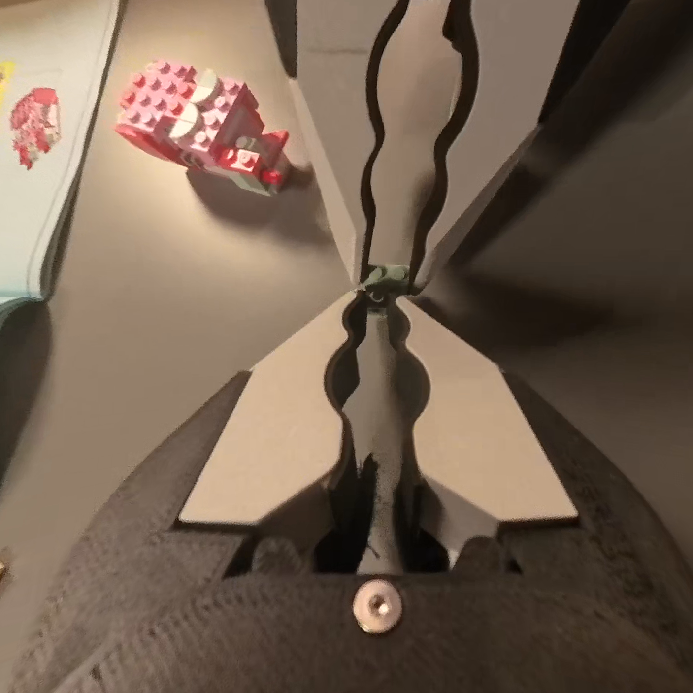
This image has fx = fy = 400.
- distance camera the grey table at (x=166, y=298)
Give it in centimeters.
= 18.6
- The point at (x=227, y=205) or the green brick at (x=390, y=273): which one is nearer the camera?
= green brick at (x=390, y=273)
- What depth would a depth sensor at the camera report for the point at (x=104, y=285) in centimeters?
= 19.8
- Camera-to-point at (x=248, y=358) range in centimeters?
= 16.8
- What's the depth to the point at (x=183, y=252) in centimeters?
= 18.9
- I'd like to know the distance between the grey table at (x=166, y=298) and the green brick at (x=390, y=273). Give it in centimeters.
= 10.7
